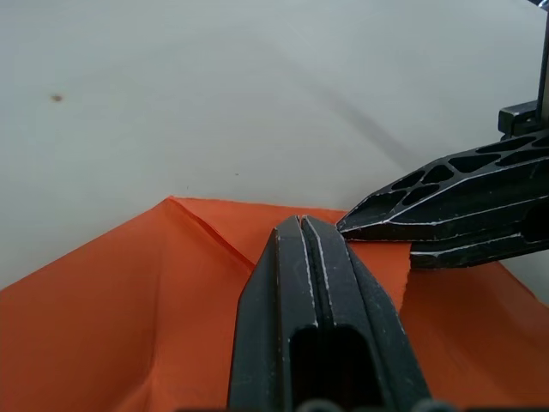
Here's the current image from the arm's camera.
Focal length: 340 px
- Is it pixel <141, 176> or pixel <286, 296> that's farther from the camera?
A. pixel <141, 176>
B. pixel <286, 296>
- A. pixel <141, 176>
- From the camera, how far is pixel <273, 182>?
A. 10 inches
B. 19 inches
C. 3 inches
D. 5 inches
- D. 5 inches
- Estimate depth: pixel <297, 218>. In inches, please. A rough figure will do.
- 4 inches.
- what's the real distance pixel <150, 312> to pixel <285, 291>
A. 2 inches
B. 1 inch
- A. 2 inches
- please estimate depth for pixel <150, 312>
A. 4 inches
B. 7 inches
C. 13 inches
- A. 4 inches
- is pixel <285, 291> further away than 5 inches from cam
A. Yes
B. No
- B. No
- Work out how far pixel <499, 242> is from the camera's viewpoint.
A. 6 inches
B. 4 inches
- B. 4 inches
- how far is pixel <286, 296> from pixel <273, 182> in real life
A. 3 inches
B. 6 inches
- A. 3 inches
